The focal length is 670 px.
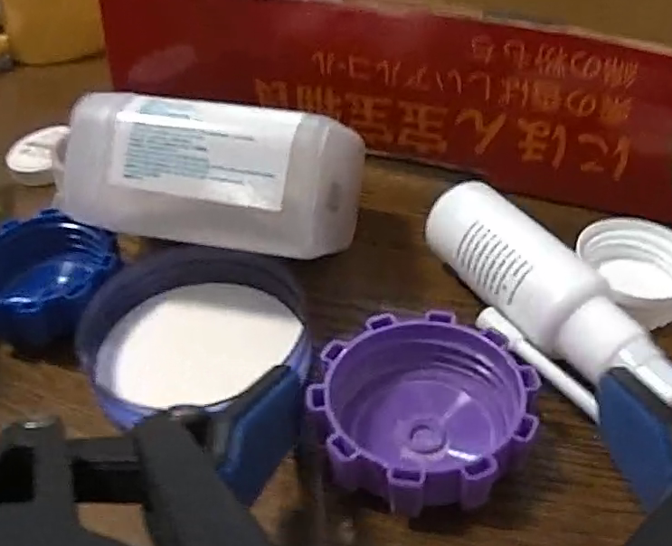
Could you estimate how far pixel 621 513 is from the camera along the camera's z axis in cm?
14.4

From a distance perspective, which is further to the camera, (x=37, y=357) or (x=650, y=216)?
(x=650, y=216)

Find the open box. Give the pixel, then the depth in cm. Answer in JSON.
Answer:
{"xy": [542, 111], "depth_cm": 22.5}

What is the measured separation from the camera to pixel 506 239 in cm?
18.8

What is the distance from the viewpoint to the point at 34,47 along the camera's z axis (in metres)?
0.391

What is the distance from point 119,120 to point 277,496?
11.3 cm

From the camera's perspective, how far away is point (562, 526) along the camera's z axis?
0.144 m

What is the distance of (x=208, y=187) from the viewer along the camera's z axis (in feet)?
0.597

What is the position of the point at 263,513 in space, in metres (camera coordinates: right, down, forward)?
(-0.019, 0.057, 0.153)

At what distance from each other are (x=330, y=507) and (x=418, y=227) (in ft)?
0.381

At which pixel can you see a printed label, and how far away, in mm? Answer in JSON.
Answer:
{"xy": [216, 174], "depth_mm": 181}

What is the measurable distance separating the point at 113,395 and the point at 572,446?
12.0 centimetres

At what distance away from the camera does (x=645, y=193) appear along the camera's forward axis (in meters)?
0.228

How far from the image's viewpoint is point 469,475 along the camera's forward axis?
5.23 inches

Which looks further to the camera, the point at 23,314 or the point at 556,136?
the point at 556,136

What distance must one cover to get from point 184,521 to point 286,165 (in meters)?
0.120

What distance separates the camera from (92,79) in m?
0.375

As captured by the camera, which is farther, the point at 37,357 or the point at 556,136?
the point at 556,136

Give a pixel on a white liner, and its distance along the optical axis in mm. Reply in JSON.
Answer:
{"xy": [198, 346], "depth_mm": 192}

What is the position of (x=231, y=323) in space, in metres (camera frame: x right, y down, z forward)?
(-0.031, 0.015, 0.199)
